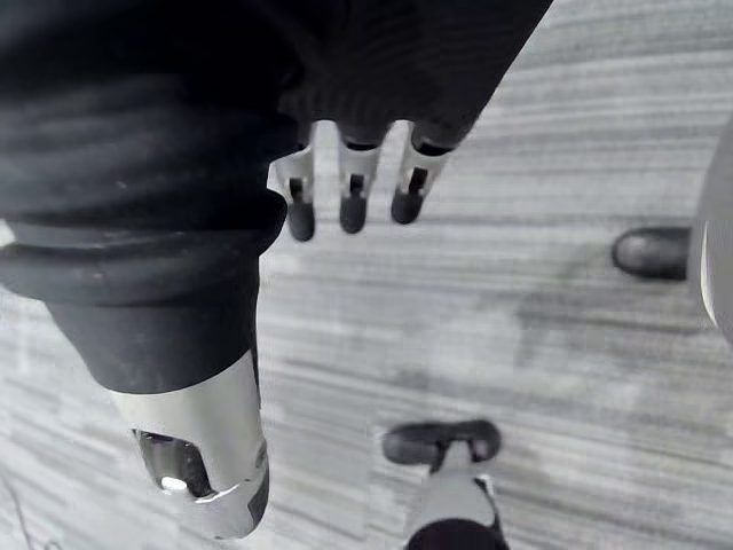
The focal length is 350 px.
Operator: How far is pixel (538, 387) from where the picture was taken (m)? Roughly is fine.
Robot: 0.51
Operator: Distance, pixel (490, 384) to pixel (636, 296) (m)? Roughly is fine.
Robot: 0.23
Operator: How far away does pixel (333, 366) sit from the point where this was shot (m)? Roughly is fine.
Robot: 0.65
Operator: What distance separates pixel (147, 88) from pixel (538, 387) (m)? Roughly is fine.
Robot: 0.58
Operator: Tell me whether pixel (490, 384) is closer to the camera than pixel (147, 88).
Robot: No.
